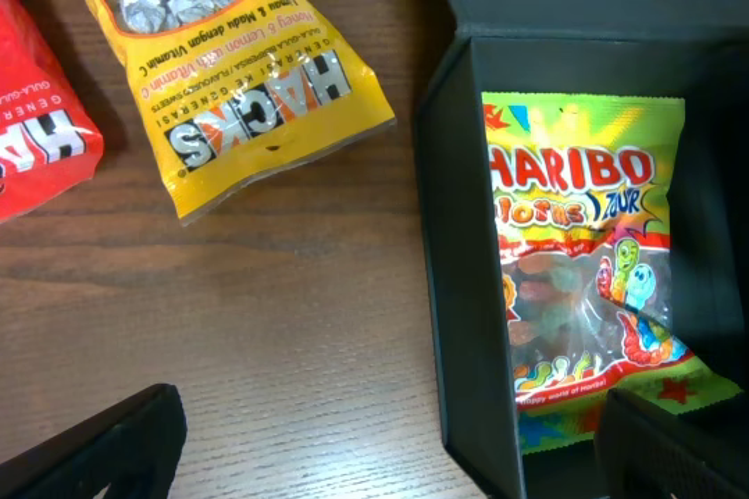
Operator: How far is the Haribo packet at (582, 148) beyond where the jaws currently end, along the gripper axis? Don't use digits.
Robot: seven inches
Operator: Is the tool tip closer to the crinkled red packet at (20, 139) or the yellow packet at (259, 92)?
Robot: the yellow packet
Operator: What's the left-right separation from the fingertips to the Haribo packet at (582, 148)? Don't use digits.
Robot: right: four inches
